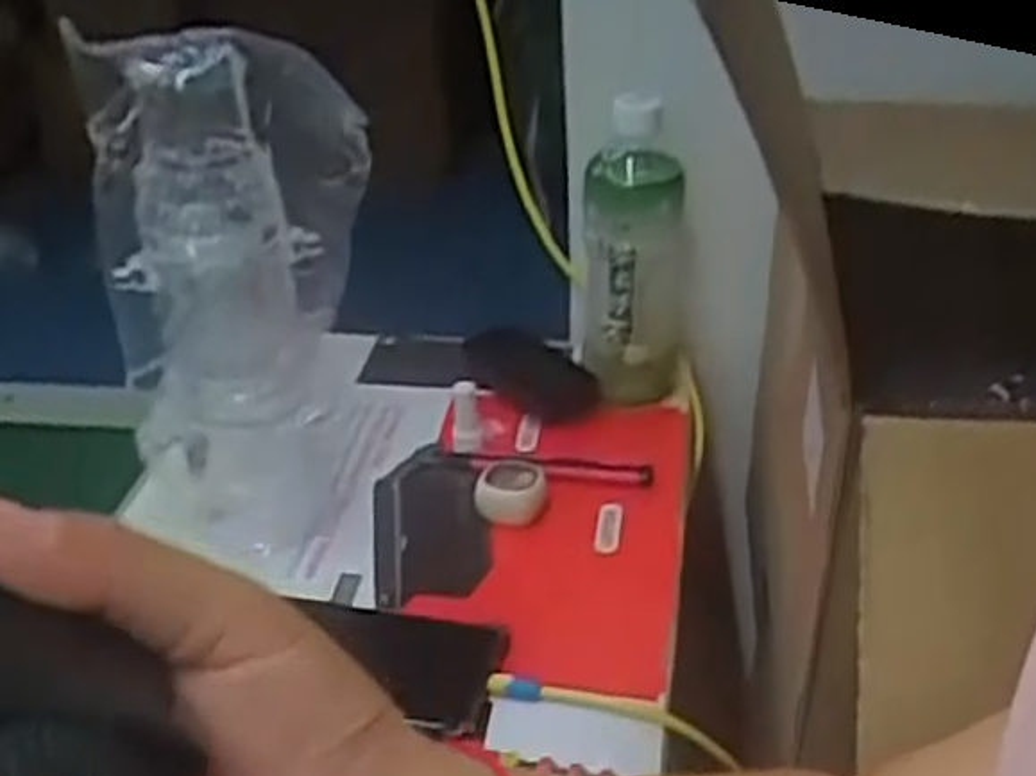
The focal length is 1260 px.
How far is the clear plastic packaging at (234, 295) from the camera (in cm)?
65.1
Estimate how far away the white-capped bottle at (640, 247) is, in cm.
80.9
